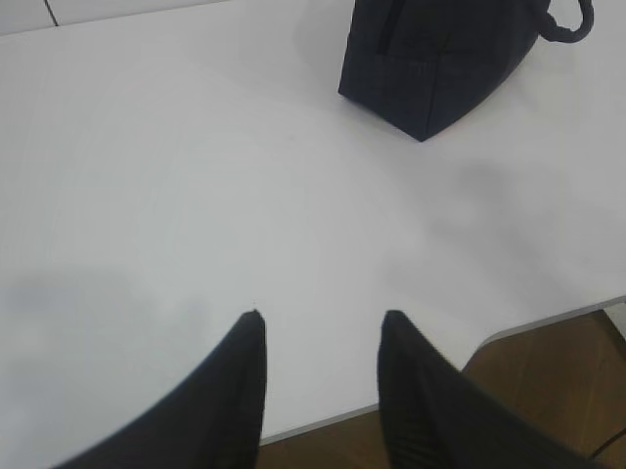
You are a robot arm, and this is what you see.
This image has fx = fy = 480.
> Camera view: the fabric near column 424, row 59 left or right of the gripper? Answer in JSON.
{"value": "right"}
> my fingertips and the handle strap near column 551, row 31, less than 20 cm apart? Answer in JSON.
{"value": false}
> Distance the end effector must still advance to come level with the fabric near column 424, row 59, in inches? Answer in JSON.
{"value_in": 14.8}
